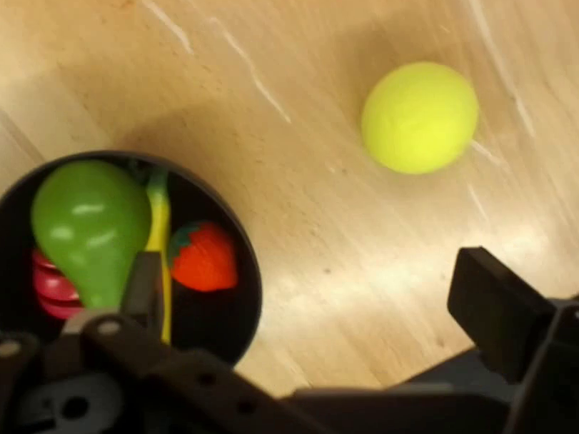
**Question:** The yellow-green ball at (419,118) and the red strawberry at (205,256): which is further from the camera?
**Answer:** The red strawberry.

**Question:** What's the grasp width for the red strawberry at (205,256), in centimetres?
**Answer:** About 3.9cm.

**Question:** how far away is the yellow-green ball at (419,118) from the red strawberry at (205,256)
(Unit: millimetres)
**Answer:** 143mm or so.

